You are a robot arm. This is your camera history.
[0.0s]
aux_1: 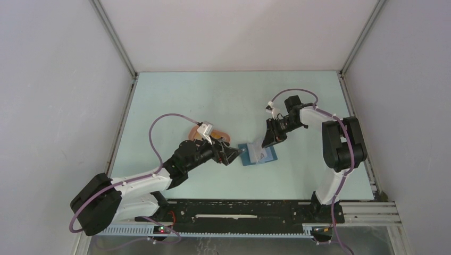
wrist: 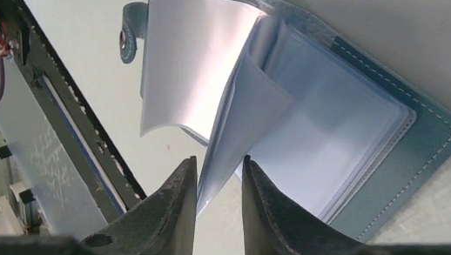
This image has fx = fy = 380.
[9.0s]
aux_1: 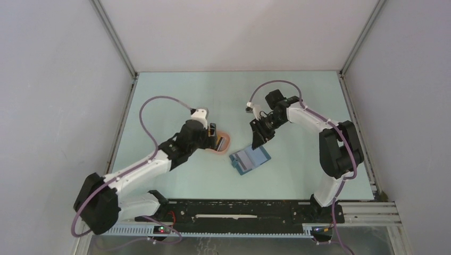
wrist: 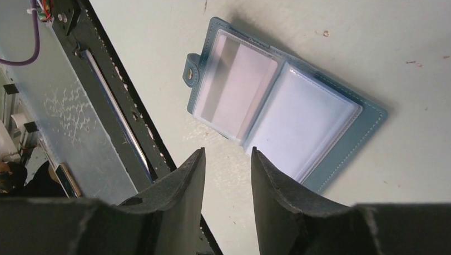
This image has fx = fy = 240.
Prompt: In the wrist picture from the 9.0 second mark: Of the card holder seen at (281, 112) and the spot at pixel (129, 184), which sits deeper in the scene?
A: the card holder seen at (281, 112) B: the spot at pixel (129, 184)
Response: B: the spot at pixel (129, 184)

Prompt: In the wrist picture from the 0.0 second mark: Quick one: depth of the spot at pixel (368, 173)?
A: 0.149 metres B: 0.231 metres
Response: A: 0.149 metres

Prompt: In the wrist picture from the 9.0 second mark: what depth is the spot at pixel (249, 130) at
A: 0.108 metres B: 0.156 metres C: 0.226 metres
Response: C: 0.226 metres

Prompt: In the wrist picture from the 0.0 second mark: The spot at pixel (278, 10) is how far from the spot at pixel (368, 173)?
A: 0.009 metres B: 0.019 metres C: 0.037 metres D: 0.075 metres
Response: D: 0.075 metres

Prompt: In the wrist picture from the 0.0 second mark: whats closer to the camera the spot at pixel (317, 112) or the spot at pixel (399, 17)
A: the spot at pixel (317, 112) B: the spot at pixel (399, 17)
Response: B: the spot at pixel (399, 17)

